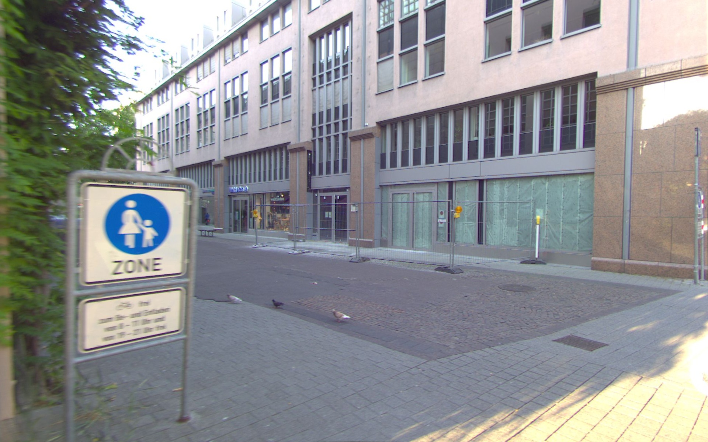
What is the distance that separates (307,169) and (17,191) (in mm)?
18574

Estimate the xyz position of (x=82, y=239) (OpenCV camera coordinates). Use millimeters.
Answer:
(-1558, 90, 2065)

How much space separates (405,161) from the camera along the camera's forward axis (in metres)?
15.9

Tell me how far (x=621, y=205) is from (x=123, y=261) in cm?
1206

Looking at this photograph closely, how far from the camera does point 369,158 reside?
17.0 m

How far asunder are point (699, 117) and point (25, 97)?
42.7ft

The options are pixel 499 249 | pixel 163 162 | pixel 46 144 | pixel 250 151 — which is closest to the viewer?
pixel 46 144

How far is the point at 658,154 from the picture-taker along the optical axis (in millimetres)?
9718

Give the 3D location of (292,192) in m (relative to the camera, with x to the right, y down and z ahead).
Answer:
(-3.77, -1.76, 21.40)

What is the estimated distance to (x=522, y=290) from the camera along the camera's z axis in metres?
7.70

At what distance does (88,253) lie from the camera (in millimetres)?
2112

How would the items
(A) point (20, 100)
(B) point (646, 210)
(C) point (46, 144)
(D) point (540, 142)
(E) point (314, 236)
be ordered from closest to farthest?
(A) point (20, 100), (C) point (46, 144), (B) point (646, 210), (D) point (540, 142), (E) point (314, 236)

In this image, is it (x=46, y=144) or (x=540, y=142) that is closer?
(x=46, y=144)

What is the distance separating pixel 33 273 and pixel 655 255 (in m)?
12.7

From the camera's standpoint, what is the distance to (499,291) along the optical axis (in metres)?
7.75

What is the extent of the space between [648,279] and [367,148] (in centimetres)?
1153

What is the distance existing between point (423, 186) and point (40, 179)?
14.0 metres

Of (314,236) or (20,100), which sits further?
(314,236)

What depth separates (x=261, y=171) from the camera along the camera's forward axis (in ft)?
80.8

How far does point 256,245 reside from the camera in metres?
16.9

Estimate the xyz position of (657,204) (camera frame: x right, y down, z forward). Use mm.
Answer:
(8079, -506, 9760)

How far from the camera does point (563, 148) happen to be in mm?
11590

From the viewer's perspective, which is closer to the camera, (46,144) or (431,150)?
(46,144)
